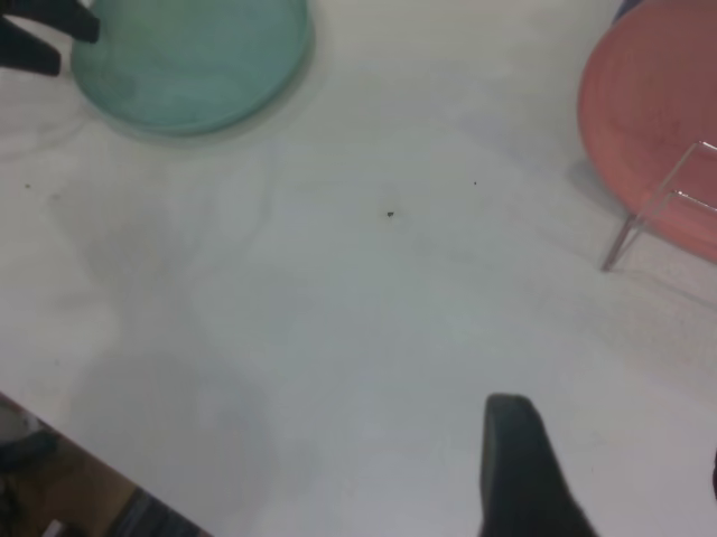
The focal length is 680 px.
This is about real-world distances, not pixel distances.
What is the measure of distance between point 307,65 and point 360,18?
0.209 feet

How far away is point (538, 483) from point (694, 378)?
14.66 inches

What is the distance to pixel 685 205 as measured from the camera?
1.449 ft

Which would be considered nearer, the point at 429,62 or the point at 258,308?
the point at 258,308

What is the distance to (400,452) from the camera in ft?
1.38

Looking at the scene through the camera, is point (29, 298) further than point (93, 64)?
No

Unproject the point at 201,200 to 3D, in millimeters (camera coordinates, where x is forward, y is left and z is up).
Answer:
(523, 116, 56)

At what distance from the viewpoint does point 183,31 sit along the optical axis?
1.933ft

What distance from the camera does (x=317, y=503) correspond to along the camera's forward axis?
1.360ft

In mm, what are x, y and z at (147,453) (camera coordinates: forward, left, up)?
(443, 132, -116)

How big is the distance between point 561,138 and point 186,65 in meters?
0.31

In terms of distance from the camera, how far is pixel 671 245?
1.492 feet

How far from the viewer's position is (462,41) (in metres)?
0.55

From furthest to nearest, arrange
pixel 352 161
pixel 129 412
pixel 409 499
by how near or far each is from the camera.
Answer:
pixel 352 161
pixel 129 412
pixel 409 499

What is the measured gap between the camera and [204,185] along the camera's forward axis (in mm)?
529

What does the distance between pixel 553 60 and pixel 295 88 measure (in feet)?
0.67

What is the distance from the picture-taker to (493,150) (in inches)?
19.93

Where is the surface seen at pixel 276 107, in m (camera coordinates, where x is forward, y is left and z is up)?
(0.552, 0.062, 0.135)

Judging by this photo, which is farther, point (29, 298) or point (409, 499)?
point (29, 298)

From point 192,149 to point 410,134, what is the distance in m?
0.17

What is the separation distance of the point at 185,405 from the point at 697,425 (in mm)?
317

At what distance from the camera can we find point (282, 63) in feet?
1.83

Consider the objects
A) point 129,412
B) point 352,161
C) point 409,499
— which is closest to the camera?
point 409,499
